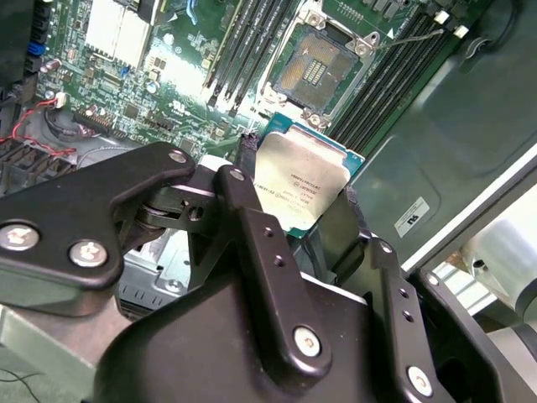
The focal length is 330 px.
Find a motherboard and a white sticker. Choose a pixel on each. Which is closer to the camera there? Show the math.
Motherboard: at (193, 75), depth ≈ 29.1 cm
White sticker: at (420, 207), depth ≈ 23.4 cm
Compare the depths: 23.4 < 29.1
Closer to the camera: white sticker
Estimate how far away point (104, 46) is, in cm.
27.3
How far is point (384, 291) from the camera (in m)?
0.095
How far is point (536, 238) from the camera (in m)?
0.334
